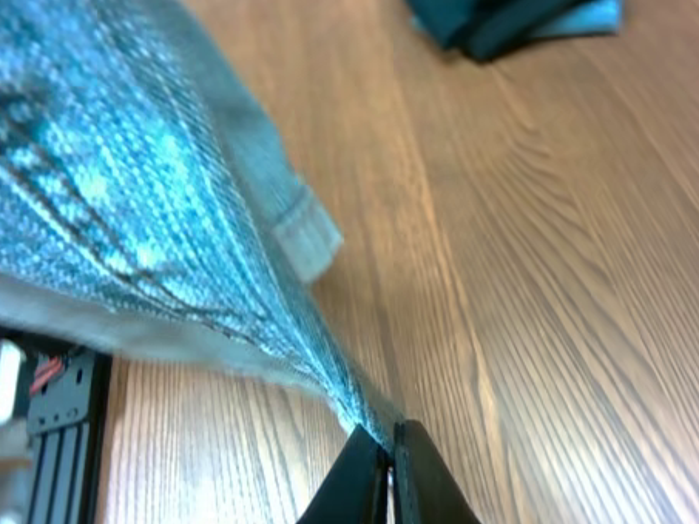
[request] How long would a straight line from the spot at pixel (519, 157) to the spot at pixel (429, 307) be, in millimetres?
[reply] About 180 millimetres.
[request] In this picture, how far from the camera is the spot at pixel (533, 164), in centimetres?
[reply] Roughly 48.0 centimetres.
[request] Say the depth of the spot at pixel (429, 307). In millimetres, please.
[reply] It's about 445 millimetres away.
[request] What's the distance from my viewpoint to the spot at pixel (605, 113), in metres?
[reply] The spot at pixel (605, 113) sits about 0.480 metres away.
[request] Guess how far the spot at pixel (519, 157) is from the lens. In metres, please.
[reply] Roughly 0.489 metres from the viewpoint.
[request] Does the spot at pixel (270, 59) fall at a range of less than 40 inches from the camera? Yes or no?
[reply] Yes
